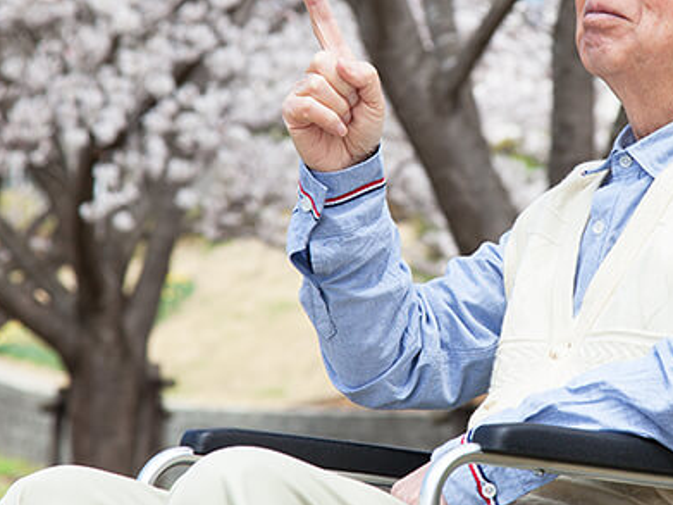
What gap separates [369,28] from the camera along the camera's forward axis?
191 inches

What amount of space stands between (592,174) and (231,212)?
6.74m

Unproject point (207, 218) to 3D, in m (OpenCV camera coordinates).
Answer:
(-0.64, -0.17, 8.61)

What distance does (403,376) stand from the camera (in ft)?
7.05

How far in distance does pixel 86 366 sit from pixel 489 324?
5.84 meters

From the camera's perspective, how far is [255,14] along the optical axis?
7329 mm

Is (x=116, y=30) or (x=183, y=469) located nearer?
(x=183, y=469)

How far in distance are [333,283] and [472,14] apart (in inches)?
238

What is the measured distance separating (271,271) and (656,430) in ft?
59.4

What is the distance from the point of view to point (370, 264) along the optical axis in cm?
202

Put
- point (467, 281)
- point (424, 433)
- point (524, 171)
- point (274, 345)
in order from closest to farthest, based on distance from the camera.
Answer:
point (467, 281) → point (524, 171) → point (424, 433) → point (274, 345)

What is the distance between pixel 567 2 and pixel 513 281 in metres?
2.63

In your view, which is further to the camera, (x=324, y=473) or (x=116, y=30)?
(x=116, y=30)

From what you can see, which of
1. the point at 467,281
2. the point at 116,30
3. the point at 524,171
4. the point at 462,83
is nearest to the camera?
the point at 467,281

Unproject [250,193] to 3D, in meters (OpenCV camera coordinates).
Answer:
(-0.42, -0.29, 8.41)

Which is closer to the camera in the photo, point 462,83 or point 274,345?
point 462,83

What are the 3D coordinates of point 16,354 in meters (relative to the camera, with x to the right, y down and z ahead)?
(-3.45, 1.10, 18.81)

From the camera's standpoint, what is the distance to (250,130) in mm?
7847

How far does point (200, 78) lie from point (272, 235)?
183 cm

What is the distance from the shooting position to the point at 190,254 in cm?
2160

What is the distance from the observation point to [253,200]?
867cm

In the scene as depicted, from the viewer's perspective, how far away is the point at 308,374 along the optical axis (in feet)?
49.8

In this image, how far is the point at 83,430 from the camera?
8.02 meters
